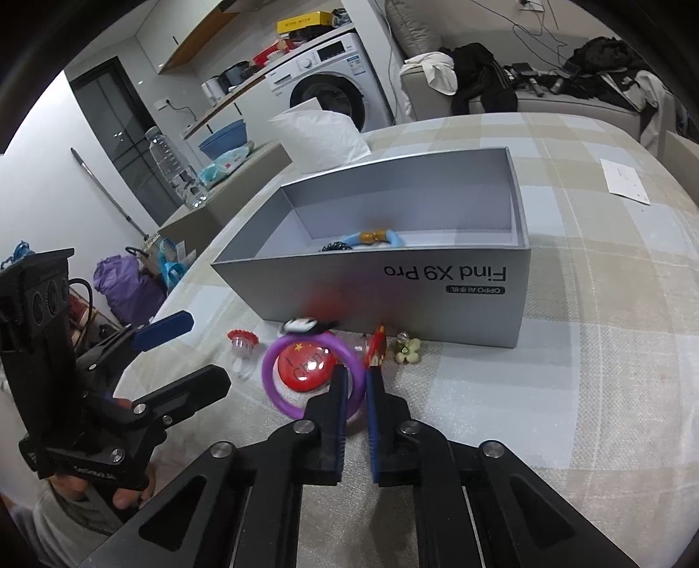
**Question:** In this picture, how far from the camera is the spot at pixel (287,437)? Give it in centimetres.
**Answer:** Maybe 7.1 cm.

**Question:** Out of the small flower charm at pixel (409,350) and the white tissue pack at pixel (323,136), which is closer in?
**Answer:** Looks like the small flower charm.

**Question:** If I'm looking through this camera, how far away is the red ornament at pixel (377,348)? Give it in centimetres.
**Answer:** 13.3 cm.

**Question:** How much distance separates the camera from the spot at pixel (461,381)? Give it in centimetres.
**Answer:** Roughly 11.9 cm.

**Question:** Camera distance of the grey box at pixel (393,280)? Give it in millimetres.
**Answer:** Its depth is about 110 mm.

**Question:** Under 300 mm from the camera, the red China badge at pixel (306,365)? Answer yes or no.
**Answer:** Yes.

